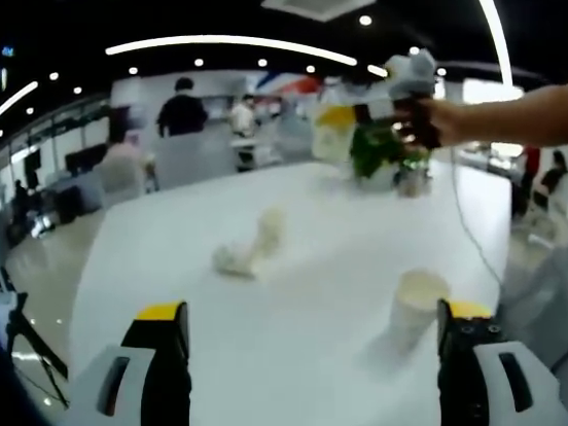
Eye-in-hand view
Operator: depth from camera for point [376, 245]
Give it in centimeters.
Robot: Roughly 47.4 centimetres.
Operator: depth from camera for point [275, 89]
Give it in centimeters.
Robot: Roughly 492.8 centimetres.
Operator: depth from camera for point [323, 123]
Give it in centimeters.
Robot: Roughly 27.6 centimetres.
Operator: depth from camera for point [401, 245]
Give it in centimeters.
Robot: Roughly 46.3 centimetres.
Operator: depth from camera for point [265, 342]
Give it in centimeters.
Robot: Roughly 26.7 centimetres.
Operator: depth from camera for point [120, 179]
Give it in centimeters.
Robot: Roughly 142.7 centimetres.
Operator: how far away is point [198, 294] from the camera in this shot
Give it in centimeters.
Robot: Roughly 35.5 centimetres.
